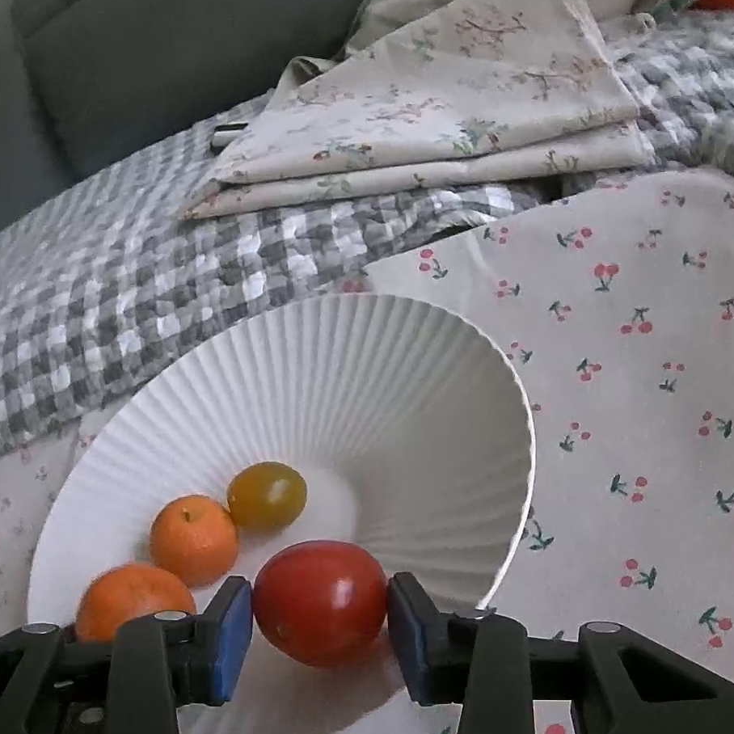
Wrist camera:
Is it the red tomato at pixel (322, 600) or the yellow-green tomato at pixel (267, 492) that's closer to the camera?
red tomato
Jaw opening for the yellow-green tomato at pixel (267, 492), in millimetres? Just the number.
32
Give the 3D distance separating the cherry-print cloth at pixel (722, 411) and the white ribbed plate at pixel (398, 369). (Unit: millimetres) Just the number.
132
